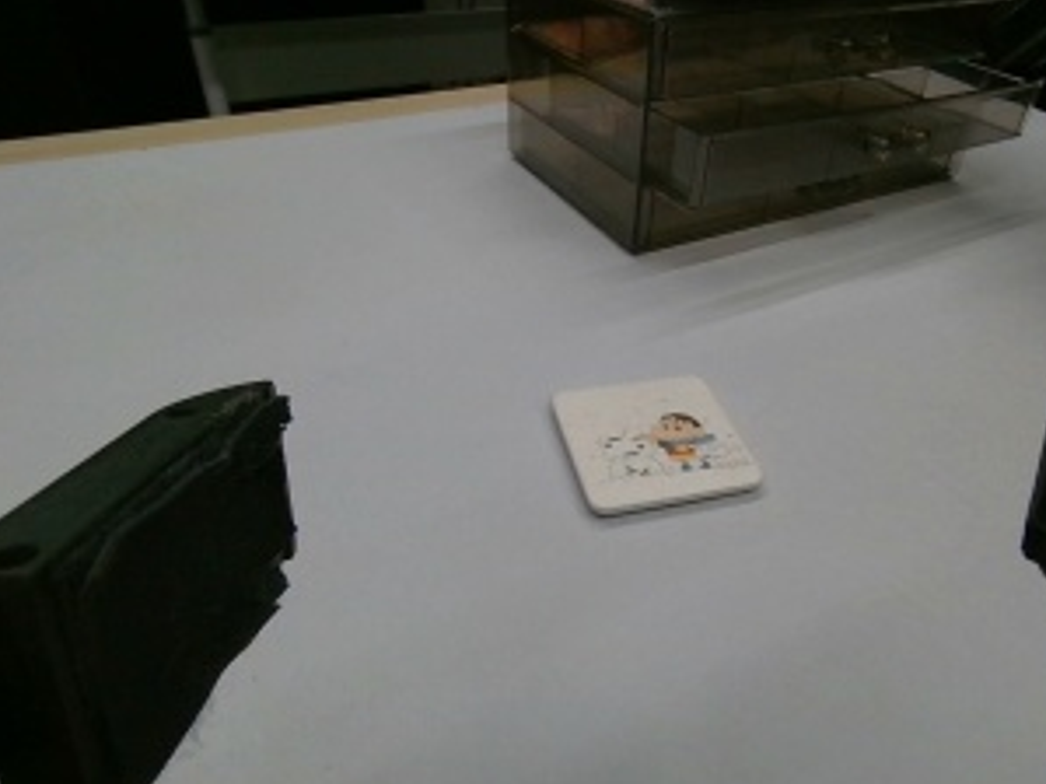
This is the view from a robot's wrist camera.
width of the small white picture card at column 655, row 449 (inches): 2.2
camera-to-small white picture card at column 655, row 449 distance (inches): 9.7
